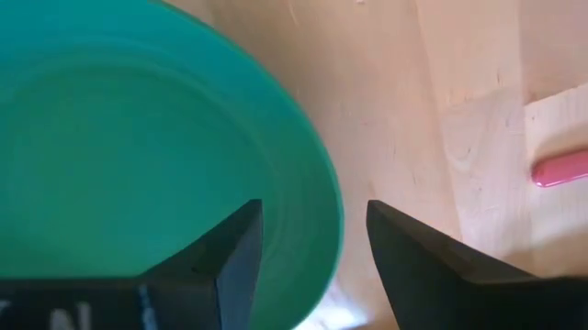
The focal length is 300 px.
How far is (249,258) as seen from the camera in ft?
0.271

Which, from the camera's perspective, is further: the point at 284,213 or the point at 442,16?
the point at 284,213

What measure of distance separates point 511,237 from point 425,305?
0.622ft

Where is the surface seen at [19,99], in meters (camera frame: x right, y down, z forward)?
(-0.140, -0.034, 0.152)

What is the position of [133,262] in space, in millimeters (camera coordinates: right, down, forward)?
(-107, 66, 200)

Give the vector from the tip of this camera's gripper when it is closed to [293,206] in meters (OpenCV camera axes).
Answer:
(-0.010, 0.007, 0.072)

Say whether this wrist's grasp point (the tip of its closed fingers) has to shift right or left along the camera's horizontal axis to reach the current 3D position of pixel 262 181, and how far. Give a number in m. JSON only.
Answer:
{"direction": "left", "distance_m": 0.028}

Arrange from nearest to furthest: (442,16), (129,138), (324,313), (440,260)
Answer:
1. (440,260)
2. (442,16)
3. (129,138)
4. (324,313)

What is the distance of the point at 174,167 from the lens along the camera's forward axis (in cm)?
17.3

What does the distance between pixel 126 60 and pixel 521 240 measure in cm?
27.4

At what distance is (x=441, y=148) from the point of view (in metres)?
0.176

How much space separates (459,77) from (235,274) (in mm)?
152

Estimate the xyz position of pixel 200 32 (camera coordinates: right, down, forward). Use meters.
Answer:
(-0.042, -0.060, 0.135)

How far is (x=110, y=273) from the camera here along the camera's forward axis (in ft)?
0.658

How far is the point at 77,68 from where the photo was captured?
0.147 metres

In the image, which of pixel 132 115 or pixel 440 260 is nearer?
pixel 440 260

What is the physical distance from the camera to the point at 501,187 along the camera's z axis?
190mm

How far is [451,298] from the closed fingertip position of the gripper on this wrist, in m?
0.055

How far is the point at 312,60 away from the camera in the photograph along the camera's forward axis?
0.153m

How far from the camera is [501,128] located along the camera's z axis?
171mm

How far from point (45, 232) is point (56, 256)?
0.060ft

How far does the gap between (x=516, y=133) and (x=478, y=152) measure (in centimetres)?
2.3

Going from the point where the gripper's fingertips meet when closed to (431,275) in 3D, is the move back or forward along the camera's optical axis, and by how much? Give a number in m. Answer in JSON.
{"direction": "back", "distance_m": 0.044}

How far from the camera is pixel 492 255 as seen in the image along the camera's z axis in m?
0.218

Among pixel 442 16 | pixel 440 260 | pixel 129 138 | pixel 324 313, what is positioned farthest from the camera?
pixel 324 313

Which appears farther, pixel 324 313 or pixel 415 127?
pixel 324 313

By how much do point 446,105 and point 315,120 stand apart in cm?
7.2
